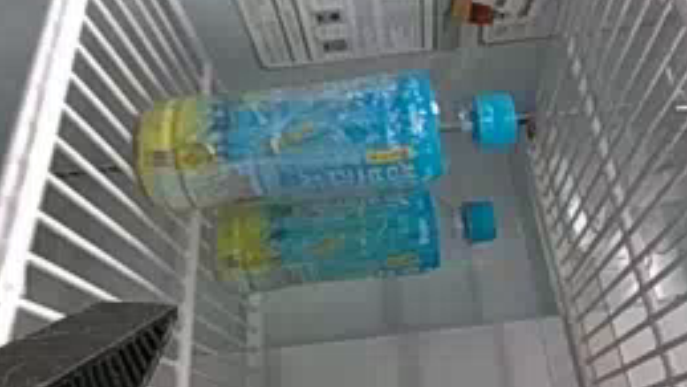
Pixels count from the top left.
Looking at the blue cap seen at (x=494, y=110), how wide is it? 2.4 centimetres
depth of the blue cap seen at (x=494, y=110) I'd estimate 32.0 centimetres.
